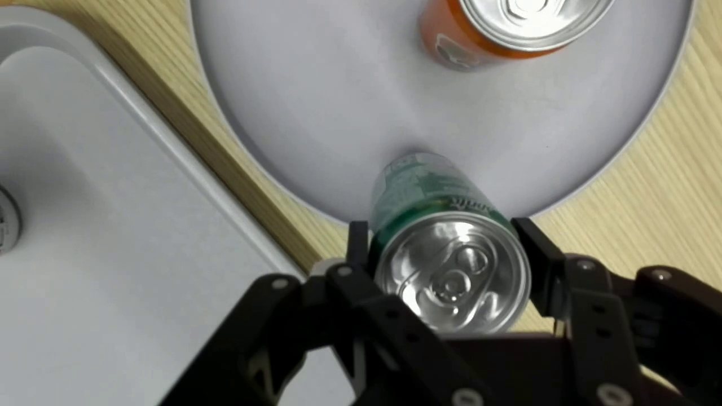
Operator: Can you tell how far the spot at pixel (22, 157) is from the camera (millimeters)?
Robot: 261 millimeters
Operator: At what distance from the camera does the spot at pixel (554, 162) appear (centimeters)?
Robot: 25 centimeters
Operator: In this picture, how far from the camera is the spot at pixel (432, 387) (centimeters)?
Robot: 7 centimeters
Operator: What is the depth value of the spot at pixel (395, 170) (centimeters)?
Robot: 21 centimeters
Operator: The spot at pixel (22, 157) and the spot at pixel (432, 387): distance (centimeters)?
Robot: 30 centimeters
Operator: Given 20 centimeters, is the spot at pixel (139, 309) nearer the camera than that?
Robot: no
